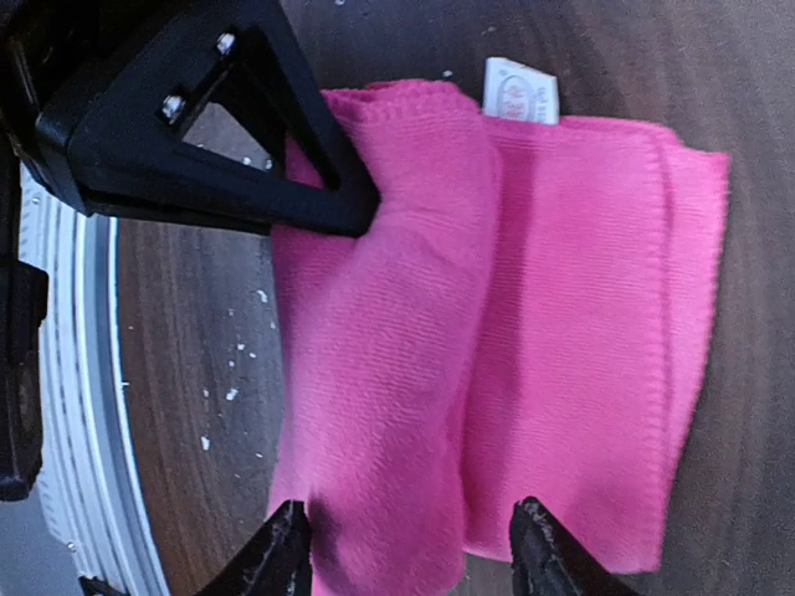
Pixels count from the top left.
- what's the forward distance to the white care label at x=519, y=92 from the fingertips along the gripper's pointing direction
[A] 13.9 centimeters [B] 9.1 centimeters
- B
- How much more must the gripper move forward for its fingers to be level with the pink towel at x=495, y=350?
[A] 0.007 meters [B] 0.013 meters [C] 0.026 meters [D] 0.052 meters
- D
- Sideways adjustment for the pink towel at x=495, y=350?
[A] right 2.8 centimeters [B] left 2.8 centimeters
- A
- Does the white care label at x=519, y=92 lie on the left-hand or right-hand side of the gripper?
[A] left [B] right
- B
